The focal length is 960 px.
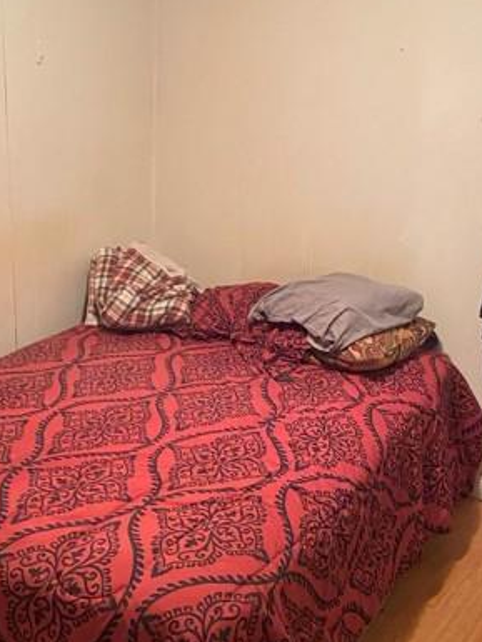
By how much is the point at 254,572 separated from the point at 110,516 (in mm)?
373

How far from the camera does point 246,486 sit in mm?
2393

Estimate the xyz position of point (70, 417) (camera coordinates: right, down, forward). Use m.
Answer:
(-0.49, 0.28, 2.76)

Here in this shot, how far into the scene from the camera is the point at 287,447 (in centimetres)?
261

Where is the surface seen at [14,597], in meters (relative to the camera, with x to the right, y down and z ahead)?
(-0.48, 0.58, 2.03)

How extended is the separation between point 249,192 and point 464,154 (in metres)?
0.87

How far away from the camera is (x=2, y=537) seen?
213 cm

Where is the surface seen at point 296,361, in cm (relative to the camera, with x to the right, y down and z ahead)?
(18, 13, 321)

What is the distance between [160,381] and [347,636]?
40.5 inches

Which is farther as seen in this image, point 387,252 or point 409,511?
point 387,252

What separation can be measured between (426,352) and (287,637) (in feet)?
5.20

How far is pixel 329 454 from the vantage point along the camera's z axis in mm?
2589

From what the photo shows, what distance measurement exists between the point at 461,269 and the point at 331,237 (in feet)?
1.69

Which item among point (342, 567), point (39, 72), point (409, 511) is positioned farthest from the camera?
point (39, 72)

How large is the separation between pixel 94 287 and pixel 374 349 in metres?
1.12

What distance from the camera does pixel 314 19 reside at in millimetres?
3493

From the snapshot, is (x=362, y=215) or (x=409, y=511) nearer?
(x=409, y=511)

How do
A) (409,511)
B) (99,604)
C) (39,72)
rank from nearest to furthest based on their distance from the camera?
(99,604) → (409,511) → (39,72)

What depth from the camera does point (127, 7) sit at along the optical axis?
3691mm

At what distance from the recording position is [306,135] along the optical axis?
11.8 ft

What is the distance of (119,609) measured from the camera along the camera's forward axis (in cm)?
194

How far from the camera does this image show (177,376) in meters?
3.10
